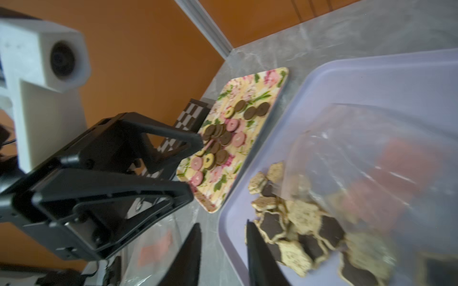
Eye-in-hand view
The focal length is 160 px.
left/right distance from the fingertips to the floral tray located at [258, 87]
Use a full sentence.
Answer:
Compared with the fingertips, the floral tray located at [258, 87] sits off to the side by 7.6cm right.
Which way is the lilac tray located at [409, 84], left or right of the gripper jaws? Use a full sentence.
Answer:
To line up with the lilac tray located at [409, 84], the gripper must shift right.
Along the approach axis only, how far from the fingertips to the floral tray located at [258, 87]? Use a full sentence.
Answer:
Looking down the gripper's axis, the fingertips are behind the floral tray located at [258, 87] by 32.0cm.
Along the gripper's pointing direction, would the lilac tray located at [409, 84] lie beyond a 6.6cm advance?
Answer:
yes
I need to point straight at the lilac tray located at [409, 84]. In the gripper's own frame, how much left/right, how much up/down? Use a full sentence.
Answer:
The alignment correction needed for the lilac tray located at [409, 84] in the gripper frame is 19.9cm right and 6.1cm up.
